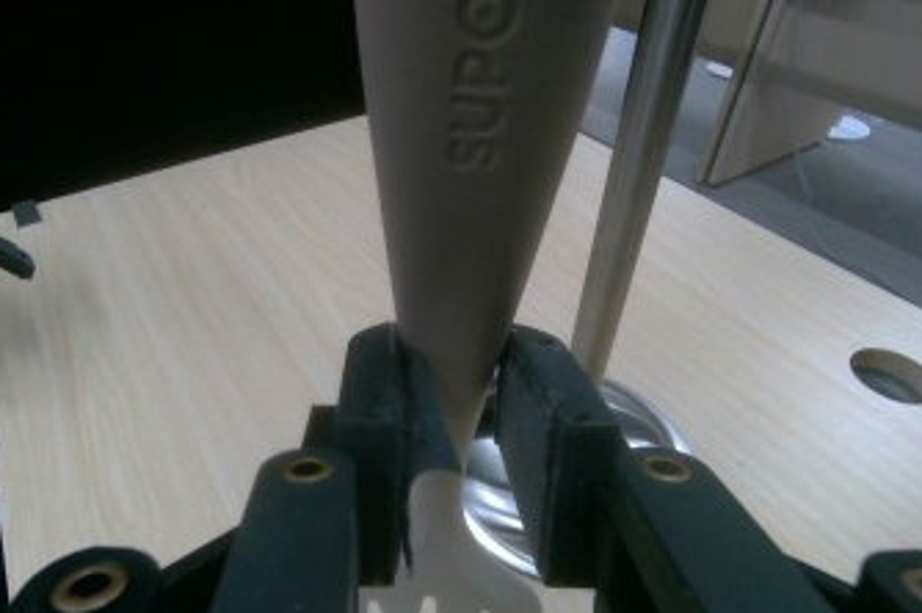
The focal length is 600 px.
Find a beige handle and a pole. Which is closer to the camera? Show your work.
Beige handle: at (478, 167), depth ≈ 6.7 cm
Pole: at (639, 167), depth ≈ 21.9 cm
Compare the depths: 6.7 < 21.9
Answer: beige handle
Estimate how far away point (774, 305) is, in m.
0.439
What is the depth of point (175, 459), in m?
0.351
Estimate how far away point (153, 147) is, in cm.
76.9
